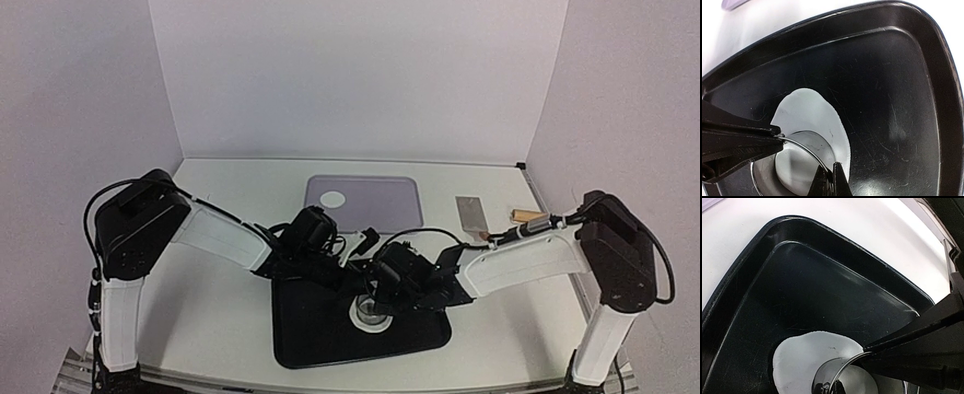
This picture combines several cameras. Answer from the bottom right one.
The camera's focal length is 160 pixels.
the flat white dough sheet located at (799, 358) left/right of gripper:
left
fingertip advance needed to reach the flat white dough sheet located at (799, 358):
33 millimeters
